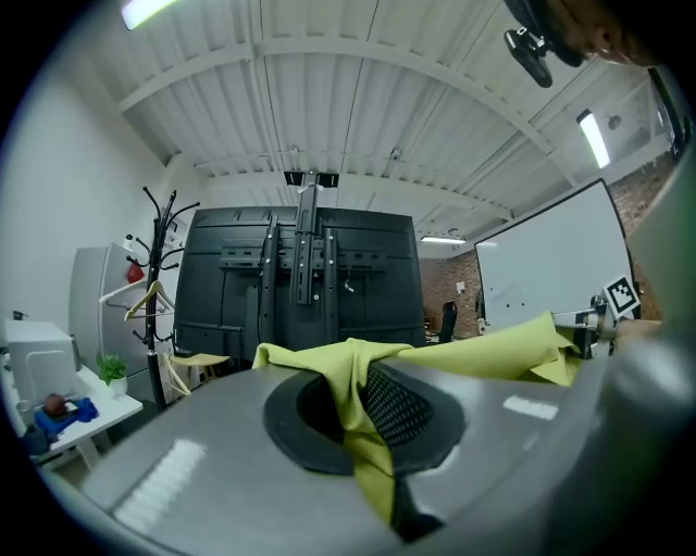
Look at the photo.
what is distance of pixel (x=448, y=161) to the camera
Measure in inches.
Answer: About 65.9 inches.
depth from camera for pixel (x=375, y=186)
Measure in inches.
Answer: About 81.2 inches.
please estimate depth for pixel (x=265, y=210)
Measure in inches.
Answer: About 28.0 inches.
